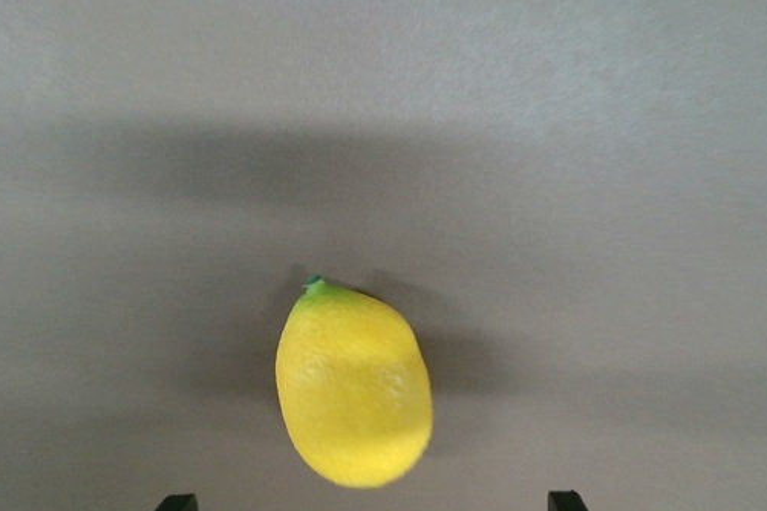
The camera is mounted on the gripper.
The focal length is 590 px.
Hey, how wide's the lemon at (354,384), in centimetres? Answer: About 5.9 cm
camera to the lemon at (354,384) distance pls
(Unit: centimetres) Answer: About 22.2 cm
